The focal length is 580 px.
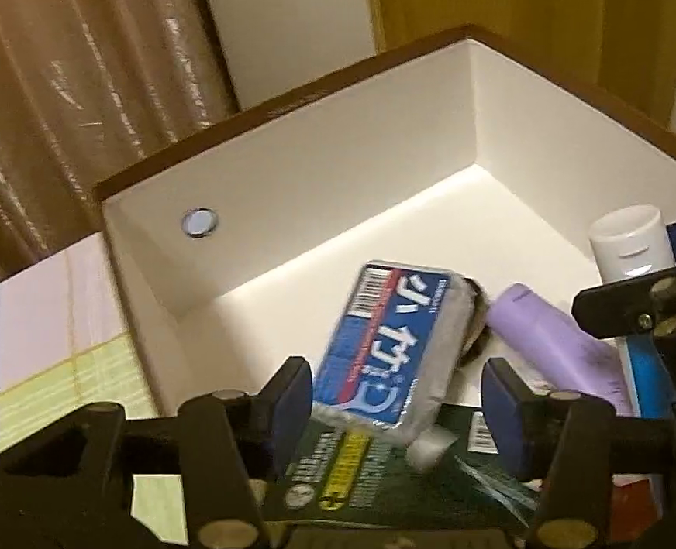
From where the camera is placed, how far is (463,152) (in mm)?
391

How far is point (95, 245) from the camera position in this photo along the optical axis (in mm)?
432

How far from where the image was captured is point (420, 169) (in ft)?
1.25

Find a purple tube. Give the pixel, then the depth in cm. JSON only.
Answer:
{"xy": [554, 346], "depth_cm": 25.7}

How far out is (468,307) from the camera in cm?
27.3

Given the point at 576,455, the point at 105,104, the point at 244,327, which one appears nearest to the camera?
the point at 576,455

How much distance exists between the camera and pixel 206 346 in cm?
34.3

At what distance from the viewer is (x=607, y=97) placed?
10.35 inches

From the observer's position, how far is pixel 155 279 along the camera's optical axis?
333mm

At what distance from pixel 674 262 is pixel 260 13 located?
31.02 inches

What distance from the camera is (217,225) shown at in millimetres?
333

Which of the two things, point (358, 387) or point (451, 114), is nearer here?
point (358, 387)

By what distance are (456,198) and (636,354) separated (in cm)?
22.8

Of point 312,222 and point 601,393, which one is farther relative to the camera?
point 312,222

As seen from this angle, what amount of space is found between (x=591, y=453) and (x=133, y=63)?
130.4 cm

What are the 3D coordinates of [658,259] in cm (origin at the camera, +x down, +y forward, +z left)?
(-0.3, 16.9, -10.4)

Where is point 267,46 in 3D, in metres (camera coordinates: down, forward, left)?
(-0.362, 0.869, 0.119)

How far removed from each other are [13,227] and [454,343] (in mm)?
1360

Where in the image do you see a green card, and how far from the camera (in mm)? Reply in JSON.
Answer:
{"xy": [378, 478], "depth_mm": 241}
